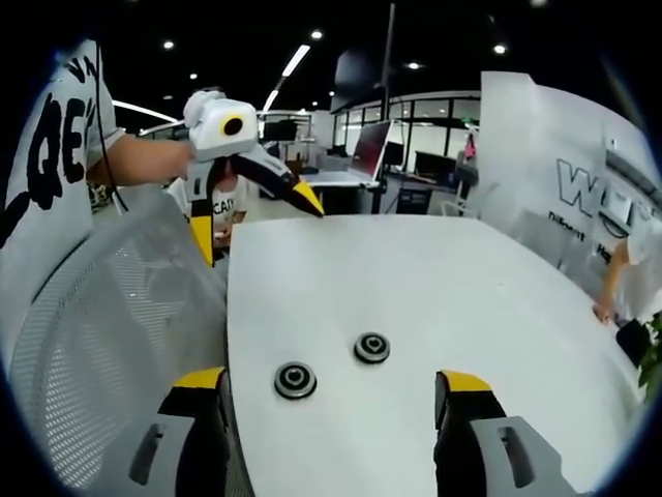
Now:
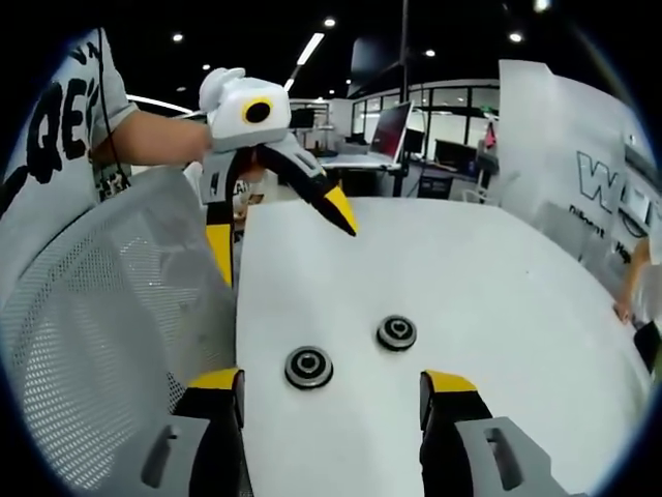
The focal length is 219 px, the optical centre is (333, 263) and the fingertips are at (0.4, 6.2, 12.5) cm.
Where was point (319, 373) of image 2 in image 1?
[304, 385]
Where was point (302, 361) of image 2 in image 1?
[289, 375]
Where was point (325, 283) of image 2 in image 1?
[305, 298]
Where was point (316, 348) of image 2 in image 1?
[300, 363]
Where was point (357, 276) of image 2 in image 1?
[336, 294]
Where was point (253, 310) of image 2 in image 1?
[242, 327]
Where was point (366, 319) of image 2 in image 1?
[345, 333]
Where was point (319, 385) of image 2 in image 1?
[305, 396]
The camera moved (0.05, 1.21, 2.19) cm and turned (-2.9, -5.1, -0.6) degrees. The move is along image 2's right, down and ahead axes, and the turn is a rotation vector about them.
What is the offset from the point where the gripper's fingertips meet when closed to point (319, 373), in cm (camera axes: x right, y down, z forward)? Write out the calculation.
Match in image 1: (304, 385)
Lens distortion: too large to triangulate
Depth by eye ≈ 17.2 cm
Right of the camera ≈ -1.2 cm
Down from the camera ≈ 9.5 cm
From the fingertips = (right, down, depth) - fingertips = (-1.2, 9.5, 17.2) - (0.4, 6.2, 12.5) = (-1.6, 3.3, 4.7) cm
Would the fingertips close on that exact spot? no
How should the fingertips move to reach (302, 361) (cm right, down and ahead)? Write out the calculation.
Match in image 1: (289, 375)
Lens distortion: too large to triangulate
Depth by eye ≈ 18.1 cm
Right of the camera ≈ -2.7 cm
Down from the camera ≈ 8.8 cm
From the fingertips = (right, down, depth) - fingertips = (-2.7, 8.8, 18.1) - (0.4, 6.2, 12.5) = (-3.1, 2.6, 5.6) cm
Would the fingertips close on that exact spot? no
